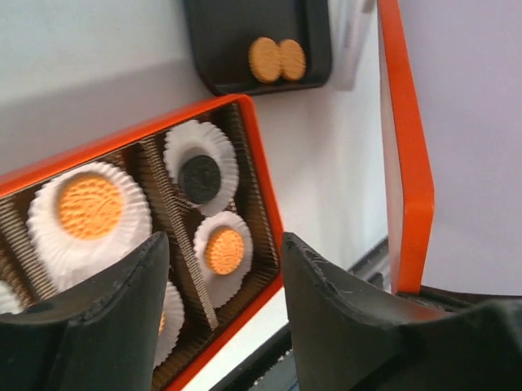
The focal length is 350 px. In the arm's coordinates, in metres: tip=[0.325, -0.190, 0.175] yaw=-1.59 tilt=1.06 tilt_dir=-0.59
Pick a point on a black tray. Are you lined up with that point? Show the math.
Black tray: pixel (227, 22)
Where the gripper would land if it went straight down: (82, 213)
Offset right in the picture ~ 0.157 m
Offset up in the picture ~ 0.186 m
Picture right, in the arm's axes = (cos(yaw), sin(yaw)) = (cos(-1.59), sin(-1.59)) = (-0.019, -1.000)
Picture up, in the arm's axes = (-sin(yaw), cos(yaw)) = (1.000, -0.019)
Move = offset right * picture right + offset up * picture up = 0.157 * (-0.019, -1.000) + 0.186 * (1.000, -0.019) = (0.183, -0.161) m
Target = tip + move = (0.325, -0.190) + (0.183, -0.161) = (0.508, -0.351) m
Length of the move = sqrt(0.183**2 + (-0.161)**2) = 0.244 m
Lined up (within 0.02 m)? 0.244 >= 0.02, so no
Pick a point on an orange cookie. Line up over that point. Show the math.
Orange cookie: pixel (263, 56)
Where the gripper would land if it went straight down: (82, 213)
Offset right in the picture ~ 0.204 m
Offset up in the picture ~ 0.160 m
Picture right, in the arm's axes = (cos(yaw), sin(yaw)) = (cos(-1.59), sin(-1.59)) = (-0.019, -1.000)
Picture up, in the arm's axes = (-sin(yaw), cos(yaw)) = (1.000, -0.019)
Move = offset right * picture right + offset up * picture up = 0.204 * (-0.019, -1.000) + 0.160 * (1.000, -0.019) = (0.156, -0.207) m
Target = tip + move = (0.325, -0.190) + (0.156, -0.207) = (0.481, -0.397) m
Length of the move = sqrt(0.156**2 + (-0.207)**2) = 0.259 m
Lined up before moving (within 0.02 m)? 0.259 >= 0.02, so no
